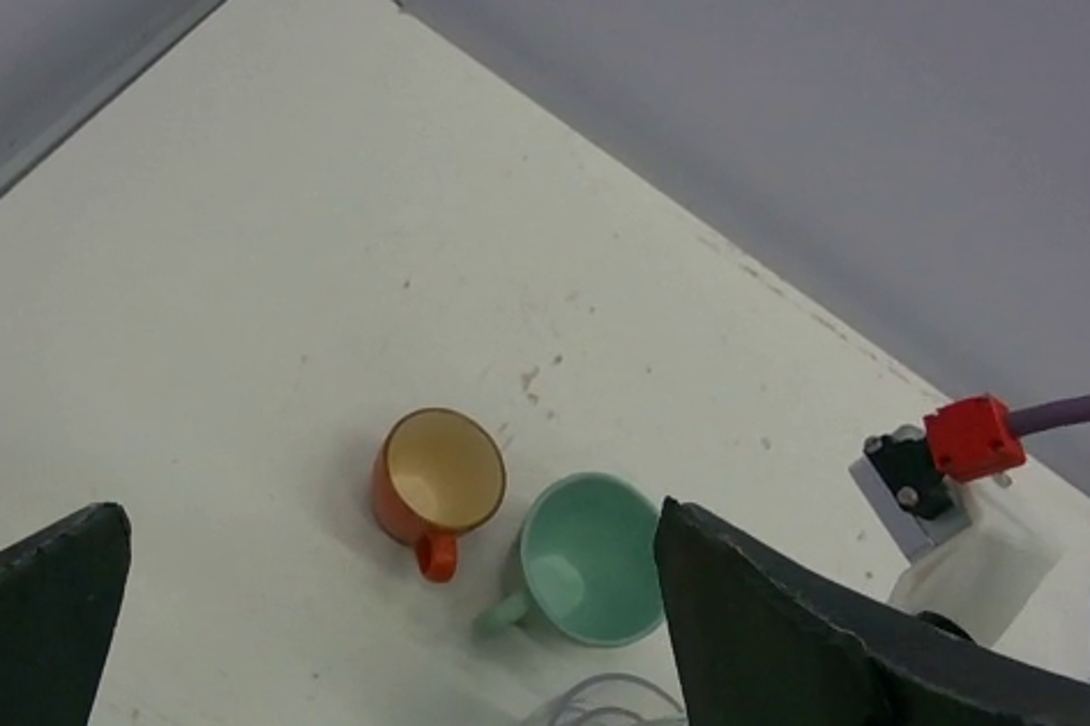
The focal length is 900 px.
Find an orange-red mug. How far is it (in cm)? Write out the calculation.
Pixel: (436, 469)
Opposite edges: (396, 540), (477, 422)
Apparent span = √((477 − 396)² + (540 − 422)²) = 143 px
Physical span ≈ 7.1 cm
Distance from the camera = focal length × physical span ÷ apparent span = 900 × 7.1 ÷ 143 = 44.7 cm
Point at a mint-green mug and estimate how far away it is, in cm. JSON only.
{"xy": [586, 545], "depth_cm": 49.2}
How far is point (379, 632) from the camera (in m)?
0.444
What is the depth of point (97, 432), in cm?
43.2
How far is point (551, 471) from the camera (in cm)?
53.0
